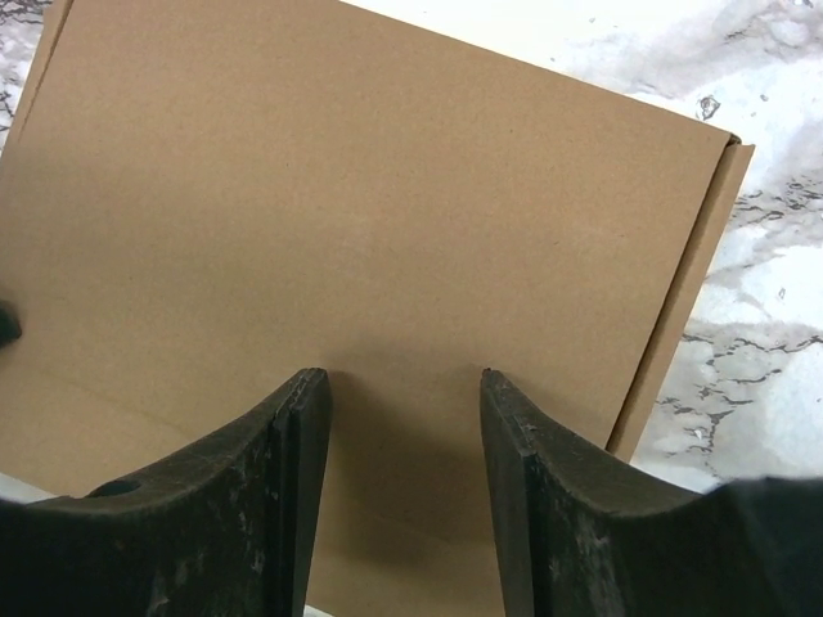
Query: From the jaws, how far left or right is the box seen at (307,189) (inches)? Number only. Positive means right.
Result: -1.1
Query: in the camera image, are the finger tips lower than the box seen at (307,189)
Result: yes
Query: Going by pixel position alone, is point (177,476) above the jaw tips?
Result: no
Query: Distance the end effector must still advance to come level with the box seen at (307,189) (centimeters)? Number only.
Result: 4.5
